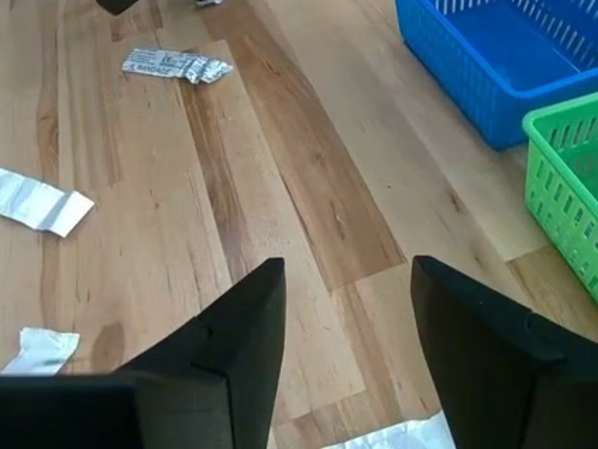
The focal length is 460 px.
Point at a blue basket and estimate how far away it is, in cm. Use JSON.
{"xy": [531, 30], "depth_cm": 32.7}
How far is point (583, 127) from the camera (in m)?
0.22
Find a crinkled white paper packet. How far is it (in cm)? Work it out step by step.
Position in the image: (13, 195)
Opposite edges: (24, 223), (37, 181)
Apparent size = sqrt((37 - 24)^2 + (223 - 181)^2) = 44 px
Physical size ≈ 2.8 cm
Depth = focal length * physical size / apparent size = 460 * 2.8 / 44 = 29.3 cm
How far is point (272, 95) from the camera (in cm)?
31.7
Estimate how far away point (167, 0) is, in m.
0.40
